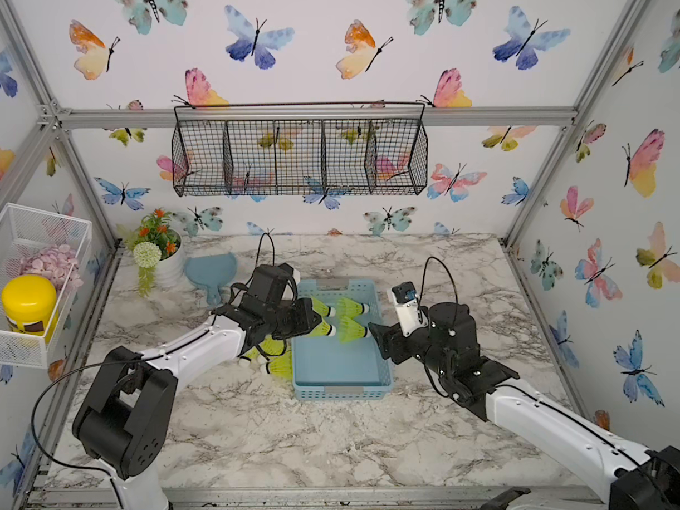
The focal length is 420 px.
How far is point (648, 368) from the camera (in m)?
0.79
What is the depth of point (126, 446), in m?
0.47
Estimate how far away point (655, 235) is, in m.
0.77
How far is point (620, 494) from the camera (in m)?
0.42
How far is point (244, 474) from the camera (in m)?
0.83
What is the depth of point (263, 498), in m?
0.82
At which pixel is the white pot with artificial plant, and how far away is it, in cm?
(155, 246), 101.4 cm
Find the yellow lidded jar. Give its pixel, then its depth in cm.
(28, 302), 64.1 cm
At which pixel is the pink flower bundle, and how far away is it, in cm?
(60, 263), 70.5 cm
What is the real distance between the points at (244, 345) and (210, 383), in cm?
33.1
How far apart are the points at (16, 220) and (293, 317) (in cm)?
54.3
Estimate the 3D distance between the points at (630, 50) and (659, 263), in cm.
42.8
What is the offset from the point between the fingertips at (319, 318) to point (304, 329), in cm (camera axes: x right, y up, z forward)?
-3.6, -1.1, -10.3
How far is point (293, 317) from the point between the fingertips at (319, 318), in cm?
11.5
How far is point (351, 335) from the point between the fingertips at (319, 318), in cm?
13.0
